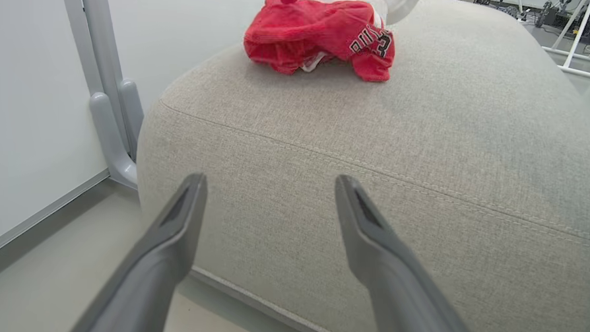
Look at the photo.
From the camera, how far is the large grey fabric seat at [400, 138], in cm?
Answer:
I'd estimate 31.8 cm.
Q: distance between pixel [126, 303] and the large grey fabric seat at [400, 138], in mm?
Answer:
About 296 mm apart.
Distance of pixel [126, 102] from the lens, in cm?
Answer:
I'd say 64.0 cm.
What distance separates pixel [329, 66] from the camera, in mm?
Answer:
It's 411 mm away.
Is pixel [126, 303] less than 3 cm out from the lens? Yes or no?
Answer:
no
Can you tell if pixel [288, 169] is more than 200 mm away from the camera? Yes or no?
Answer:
yes
